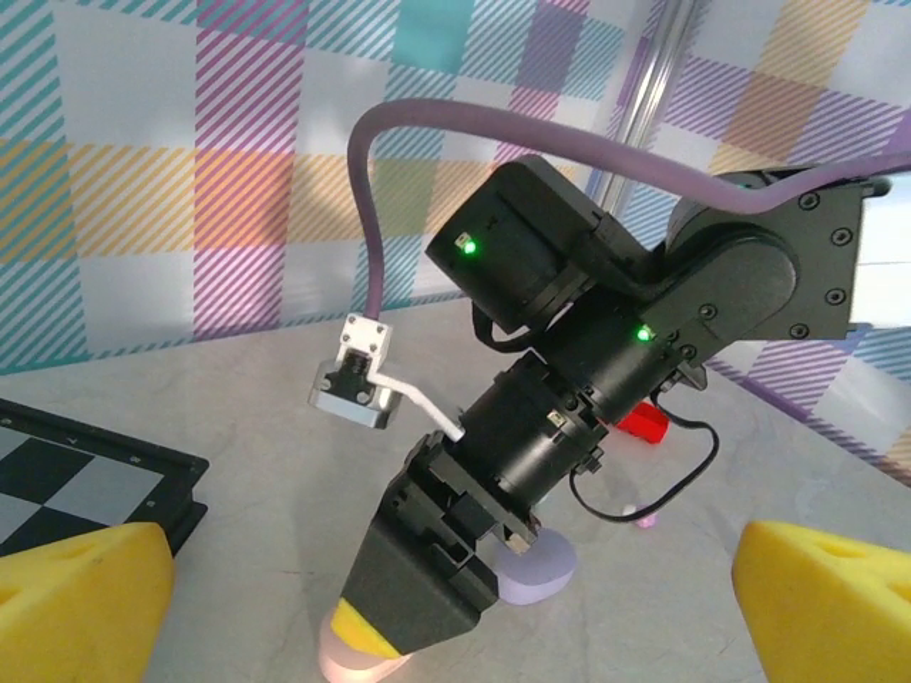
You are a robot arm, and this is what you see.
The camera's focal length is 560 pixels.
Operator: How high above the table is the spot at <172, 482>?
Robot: 4.1 cm.
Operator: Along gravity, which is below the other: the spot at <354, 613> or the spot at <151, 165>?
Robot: The spot at <354, 613>.
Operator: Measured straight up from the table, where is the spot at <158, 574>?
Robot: 21.3 cm.
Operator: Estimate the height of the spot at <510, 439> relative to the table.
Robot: 14.7 cm.
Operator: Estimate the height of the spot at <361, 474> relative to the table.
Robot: 0.0 cm.
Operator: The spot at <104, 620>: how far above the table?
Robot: 21.8 cm.
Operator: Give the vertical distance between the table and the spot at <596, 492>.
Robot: 0.0 cm.
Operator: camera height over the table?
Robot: 29.9 cm.
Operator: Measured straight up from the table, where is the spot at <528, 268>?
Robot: 21.6 cm.
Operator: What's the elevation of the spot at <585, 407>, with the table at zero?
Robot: 16.7 cm.
